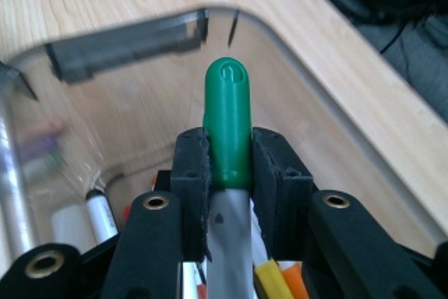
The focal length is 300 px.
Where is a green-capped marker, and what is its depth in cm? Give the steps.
Pixel: (228, 122)
Endpoints: (204, 123), (250, 123)
Apparent size = 250 - 204 = 46 px
Actual size ~ 1.8 cm
Distance from the camera = focal length * actual size / apparent size = 300 * 1.8 / 46 = 11.7 cm
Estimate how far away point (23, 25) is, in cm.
33.7
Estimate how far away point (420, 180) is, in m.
0.301
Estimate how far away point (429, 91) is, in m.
1.319
